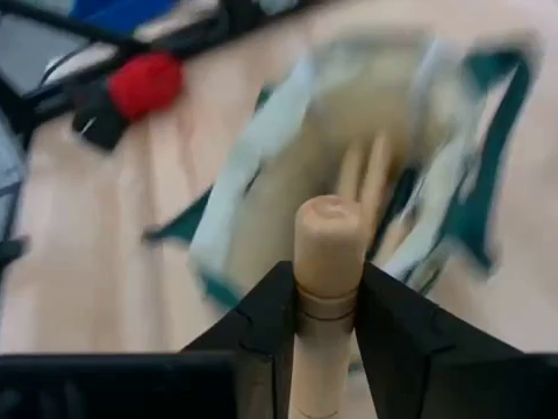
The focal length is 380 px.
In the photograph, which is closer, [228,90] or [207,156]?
[207,156]

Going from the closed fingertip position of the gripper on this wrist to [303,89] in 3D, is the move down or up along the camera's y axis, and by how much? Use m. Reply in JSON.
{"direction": "up", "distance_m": 0.096}

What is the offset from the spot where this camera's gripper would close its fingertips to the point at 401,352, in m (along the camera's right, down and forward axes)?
(0.010, 0.007, -0.041)

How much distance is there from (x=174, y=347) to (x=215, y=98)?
314 mm

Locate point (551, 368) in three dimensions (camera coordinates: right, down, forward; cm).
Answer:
(2.6, 1.5, 3.4)

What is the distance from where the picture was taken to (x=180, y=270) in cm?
35.5

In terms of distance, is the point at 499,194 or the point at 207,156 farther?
the point at 207,156

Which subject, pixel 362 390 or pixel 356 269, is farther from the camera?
pixel 362 390

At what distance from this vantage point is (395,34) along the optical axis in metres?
0.464

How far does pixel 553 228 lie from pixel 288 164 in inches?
8.46

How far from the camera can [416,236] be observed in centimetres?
16.3

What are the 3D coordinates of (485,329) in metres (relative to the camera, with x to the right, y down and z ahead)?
(0.144, 0.084, 0.256)

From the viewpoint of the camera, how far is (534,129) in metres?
0.334

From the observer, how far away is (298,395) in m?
0.117

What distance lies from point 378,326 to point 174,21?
0.661m

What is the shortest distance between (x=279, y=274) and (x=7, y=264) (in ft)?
1.478

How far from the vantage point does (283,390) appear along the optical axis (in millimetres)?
72

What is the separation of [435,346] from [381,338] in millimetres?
19

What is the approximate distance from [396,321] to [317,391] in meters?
0.056

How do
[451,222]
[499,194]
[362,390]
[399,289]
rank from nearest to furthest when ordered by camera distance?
1. [399,289]
2. [451,222]
3. [362,390]
4. [499,194]

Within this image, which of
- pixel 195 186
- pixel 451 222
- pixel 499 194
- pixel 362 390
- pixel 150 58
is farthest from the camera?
pixel 150 58

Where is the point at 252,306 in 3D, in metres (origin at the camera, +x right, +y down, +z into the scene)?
(-0.005, 0.019, 0.075)

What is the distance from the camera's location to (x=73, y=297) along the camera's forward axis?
0.371m

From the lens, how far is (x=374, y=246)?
269 mm

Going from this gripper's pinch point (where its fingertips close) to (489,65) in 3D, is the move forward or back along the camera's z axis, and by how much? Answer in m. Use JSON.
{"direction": "forward", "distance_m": 0.098}

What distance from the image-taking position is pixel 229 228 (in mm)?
192

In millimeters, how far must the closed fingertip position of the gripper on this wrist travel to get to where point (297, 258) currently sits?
21
